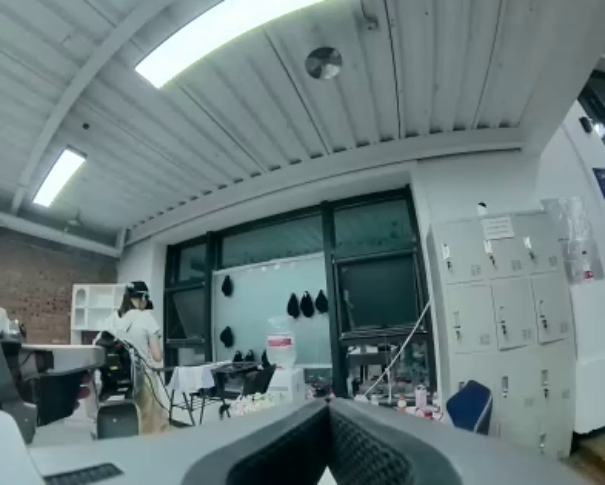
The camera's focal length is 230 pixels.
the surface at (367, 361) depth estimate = 2.08 m.
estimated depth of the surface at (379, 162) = 2.20 m.
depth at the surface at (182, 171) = 2.54 m.
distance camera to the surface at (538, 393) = 0.81 m.
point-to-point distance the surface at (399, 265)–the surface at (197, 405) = 2.72 m.
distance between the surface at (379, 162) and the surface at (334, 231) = 0.90 m.
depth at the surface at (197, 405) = 2.14 m.
